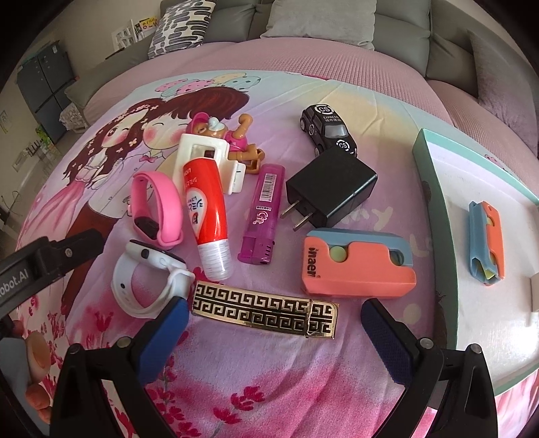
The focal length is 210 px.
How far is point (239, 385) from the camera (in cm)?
9.5
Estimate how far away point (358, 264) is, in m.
0.11
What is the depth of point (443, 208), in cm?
10.5
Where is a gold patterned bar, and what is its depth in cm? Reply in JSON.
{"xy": [290, 315], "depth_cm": 10.1}
